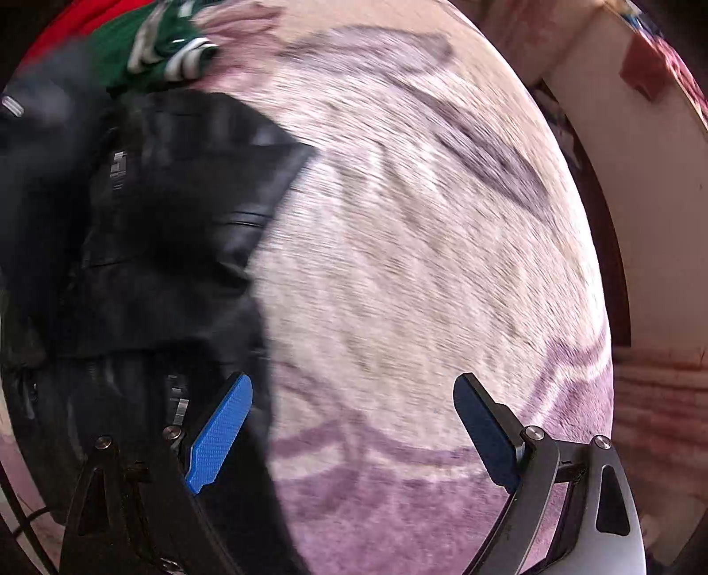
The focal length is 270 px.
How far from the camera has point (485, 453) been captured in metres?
0.077

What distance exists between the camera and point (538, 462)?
0.052 metres

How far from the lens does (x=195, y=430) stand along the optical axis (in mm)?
71
